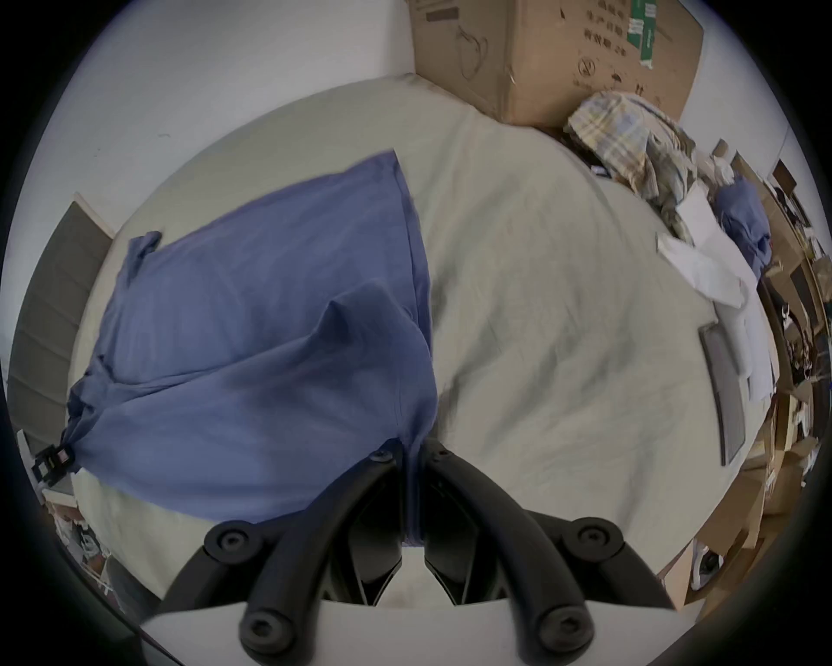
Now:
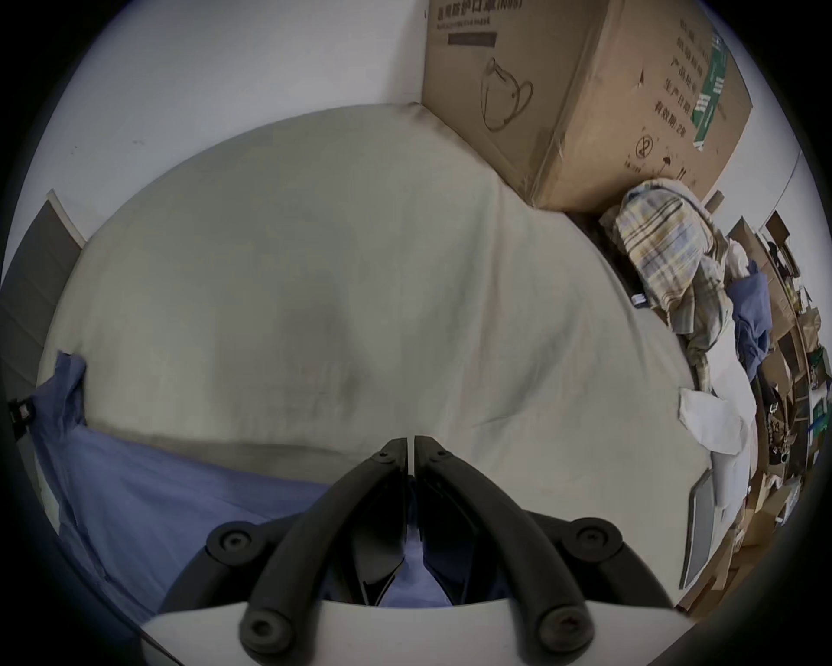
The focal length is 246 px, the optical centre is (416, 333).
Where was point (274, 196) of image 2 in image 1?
[306, 140]
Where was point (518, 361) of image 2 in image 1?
[484, 187]
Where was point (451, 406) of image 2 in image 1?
[436, 206]
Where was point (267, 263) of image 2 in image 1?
[308, 168]
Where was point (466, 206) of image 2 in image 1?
[448, 125]
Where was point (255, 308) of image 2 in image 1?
[302, 187]
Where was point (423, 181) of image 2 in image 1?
[415, 116]
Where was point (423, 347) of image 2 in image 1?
[416, 183]
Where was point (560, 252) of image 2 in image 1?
[522, 143]
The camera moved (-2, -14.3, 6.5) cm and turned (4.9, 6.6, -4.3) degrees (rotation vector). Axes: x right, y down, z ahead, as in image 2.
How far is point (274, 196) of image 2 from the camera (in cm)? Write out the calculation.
Same point in image 1: (306, 140)
Lens distortion: too large to triangulate
Depth by eye ≈ 24.5 cm
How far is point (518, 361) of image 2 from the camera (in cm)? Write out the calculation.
Same point in image 1: (484, 187)
Lens distortion: too large to triangulate
Depth by eye ≈ 16.6 cm
